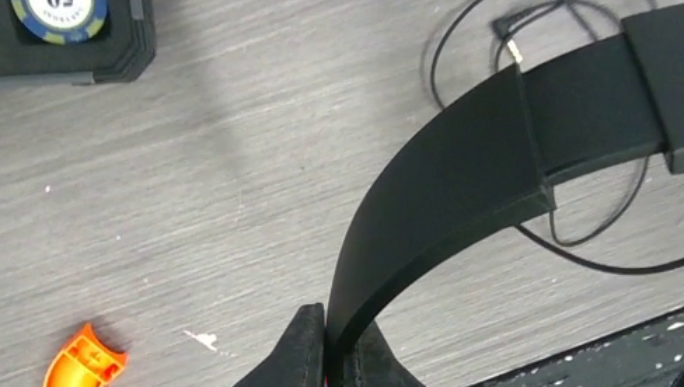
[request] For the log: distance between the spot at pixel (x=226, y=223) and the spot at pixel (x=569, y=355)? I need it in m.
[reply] approx. 0.267 m
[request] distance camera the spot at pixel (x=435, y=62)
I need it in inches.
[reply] approx. 14.3 in
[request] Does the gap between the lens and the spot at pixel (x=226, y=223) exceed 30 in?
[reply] no
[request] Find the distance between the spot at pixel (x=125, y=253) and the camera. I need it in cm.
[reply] approx. 35.2 cm
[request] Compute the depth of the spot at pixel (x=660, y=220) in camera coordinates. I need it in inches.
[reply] approx. 16.7 in
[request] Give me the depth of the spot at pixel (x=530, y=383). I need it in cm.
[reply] approx. 43.3 cm
